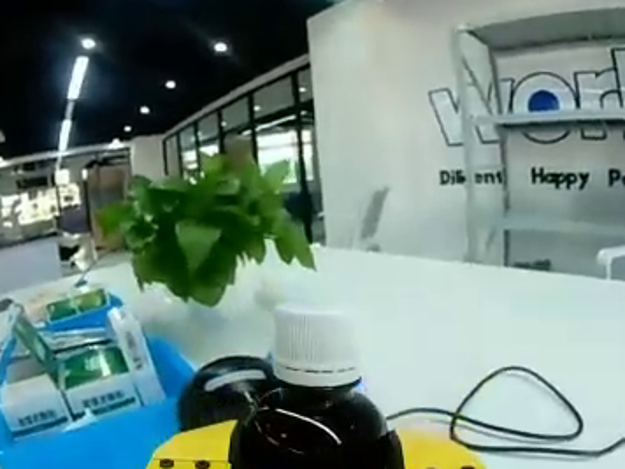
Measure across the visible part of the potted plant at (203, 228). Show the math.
Physical size ≈ 19.6 cm
Edge pixels: (189, 177), (222, 294)
Size in the image = sqrt((222 - 189)^2 + (294 - 177)^2) = 122 px
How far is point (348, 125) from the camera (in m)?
3.064
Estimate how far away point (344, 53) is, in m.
2.895
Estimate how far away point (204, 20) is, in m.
3.114
